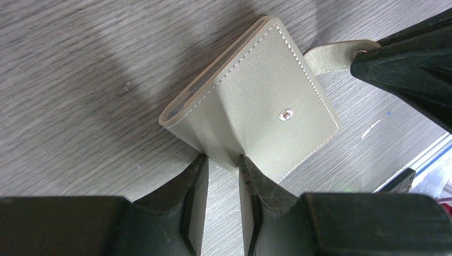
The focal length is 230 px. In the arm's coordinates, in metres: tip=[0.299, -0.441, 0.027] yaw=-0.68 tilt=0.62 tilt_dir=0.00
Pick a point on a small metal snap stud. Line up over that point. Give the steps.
Small metal snap stud: pixel (286, 114)
Where the gripper would land: (222, 157)
Offset right in the picture ≈ 0.033 m
Offset up in the picture ≈ 0.031 m
Picture right, in the arm's axes = (cos(yaw), sin(yaw)) = (cos(-0.68), sin(-0.68)) = (0.778, -0.629)
Picture up, in the arm's axes = (-sin(yaw), cos(yaw)) = (0.629, 0.778)
Move = offset right × picture right + offset up × picture up = 0.033 × (0.778, -0.629) + 0.031 × (0.629, 0.778) = (0.045, 0.003) m
New position = tip + move = (0.299, -0.441) + (0.045, 0.003) = (0.344, -0.438) m
Distance to move = √(0.045² + 0.003²) = 0.045 m
Already lined up (within 0.02 m)? 0.045 ≥ 0.02, so no
